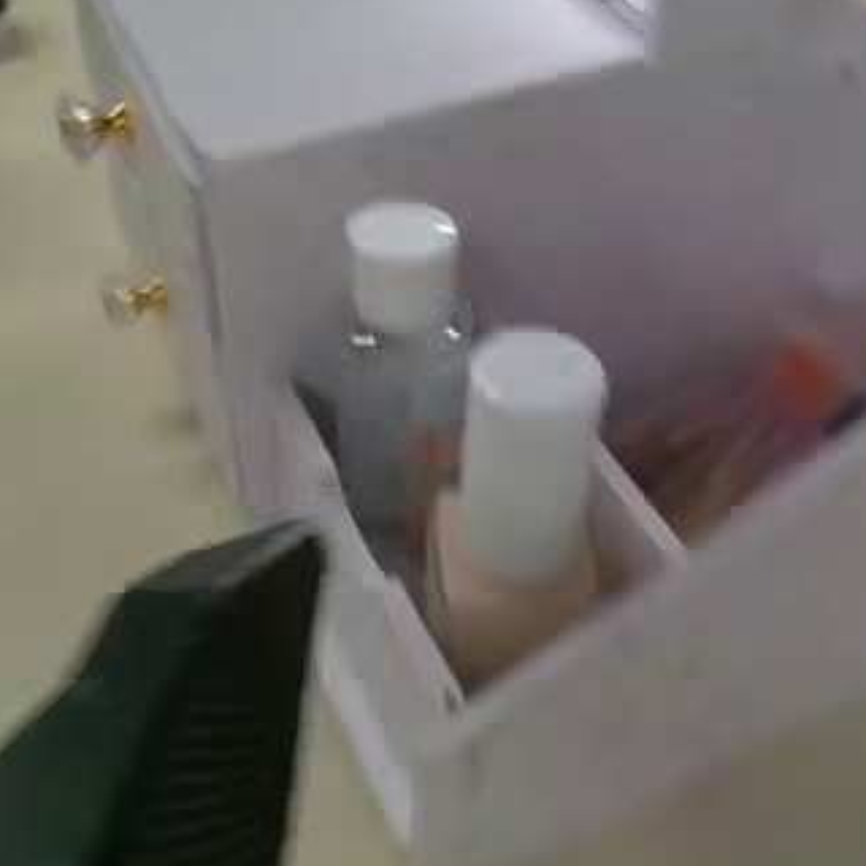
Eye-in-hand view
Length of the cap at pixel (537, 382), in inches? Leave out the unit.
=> 1.9
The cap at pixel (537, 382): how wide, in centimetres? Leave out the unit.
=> 2.3
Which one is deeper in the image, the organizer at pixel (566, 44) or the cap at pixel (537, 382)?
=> organizer
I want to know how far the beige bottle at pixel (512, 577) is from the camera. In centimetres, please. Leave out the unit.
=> 20.3
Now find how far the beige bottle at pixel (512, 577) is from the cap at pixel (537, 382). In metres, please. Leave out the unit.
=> 0.041
